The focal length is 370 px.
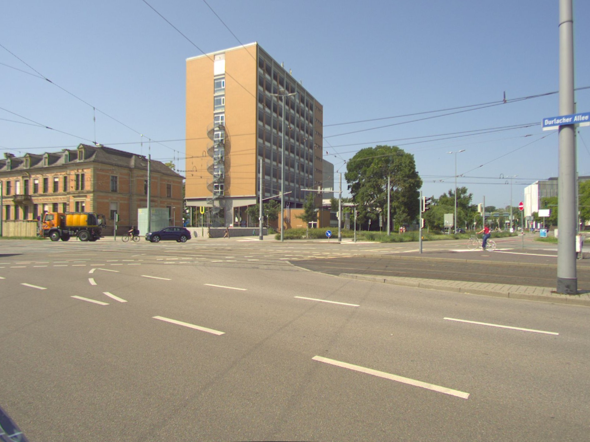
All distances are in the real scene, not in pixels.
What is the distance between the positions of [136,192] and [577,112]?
61.0 metres

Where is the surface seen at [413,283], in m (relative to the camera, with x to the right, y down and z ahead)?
(3.09, 1.60, 9.77)

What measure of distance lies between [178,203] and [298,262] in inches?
2300

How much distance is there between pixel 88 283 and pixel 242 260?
8.67 m

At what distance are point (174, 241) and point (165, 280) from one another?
28058 mm

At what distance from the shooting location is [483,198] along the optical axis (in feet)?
84.1

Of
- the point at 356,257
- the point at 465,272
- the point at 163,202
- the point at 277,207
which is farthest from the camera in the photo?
the point at 277,207

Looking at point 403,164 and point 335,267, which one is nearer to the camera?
point 335,267

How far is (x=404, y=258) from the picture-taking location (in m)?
18.7

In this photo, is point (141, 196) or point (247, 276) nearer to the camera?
point (247, 276)

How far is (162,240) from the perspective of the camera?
3650 centimetres

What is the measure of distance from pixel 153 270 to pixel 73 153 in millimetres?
55982

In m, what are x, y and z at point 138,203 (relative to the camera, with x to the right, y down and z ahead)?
(-26.16, -2.82, 60.35)

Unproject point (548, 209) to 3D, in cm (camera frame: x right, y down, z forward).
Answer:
(2823, -121, 4255)

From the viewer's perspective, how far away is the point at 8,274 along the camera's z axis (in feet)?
37.1

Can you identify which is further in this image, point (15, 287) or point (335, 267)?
point (335, 267)

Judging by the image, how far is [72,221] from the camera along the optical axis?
1507 inches

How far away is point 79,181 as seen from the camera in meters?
54.2

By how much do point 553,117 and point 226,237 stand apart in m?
49.5

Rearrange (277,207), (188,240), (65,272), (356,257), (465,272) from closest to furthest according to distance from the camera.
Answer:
(65,272), (465,272), (356,257), (188,240), (277,207)

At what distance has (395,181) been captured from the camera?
78.5 meters

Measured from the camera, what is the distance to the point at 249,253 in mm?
22316

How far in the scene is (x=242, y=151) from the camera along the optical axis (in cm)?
7543
